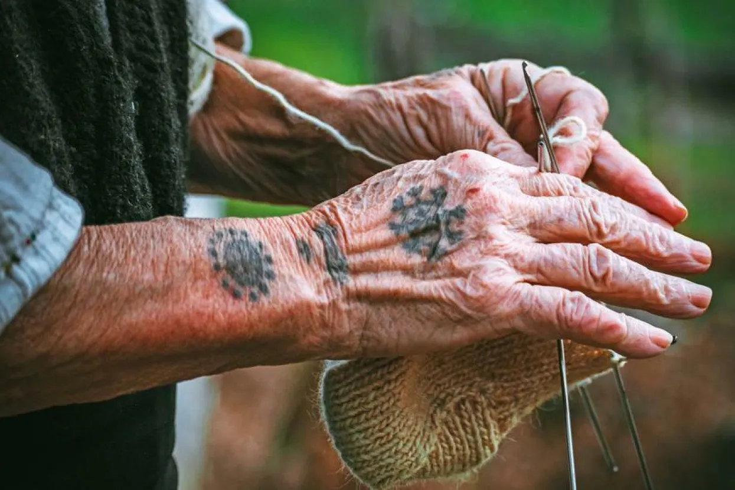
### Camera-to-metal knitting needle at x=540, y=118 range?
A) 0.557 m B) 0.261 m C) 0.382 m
A) 0.557 m

